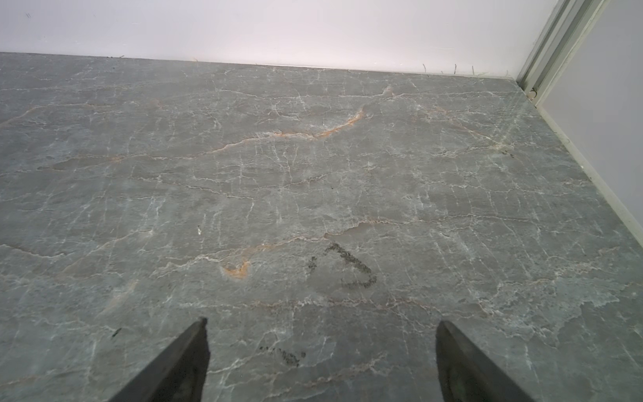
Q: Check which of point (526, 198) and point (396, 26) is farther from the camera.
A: point (396, 26)
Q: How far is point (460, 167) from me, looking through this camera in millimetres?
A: 257
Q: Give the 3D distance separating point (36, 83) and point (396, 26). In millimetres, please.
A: 503
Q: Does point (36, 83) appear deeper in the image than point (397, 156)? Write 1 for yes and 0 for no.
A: 1
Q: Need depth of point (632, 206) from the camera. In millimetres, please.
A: 258
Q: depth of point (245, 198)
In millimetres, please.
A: 230
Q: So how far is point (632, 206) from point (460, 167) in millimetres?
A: 172
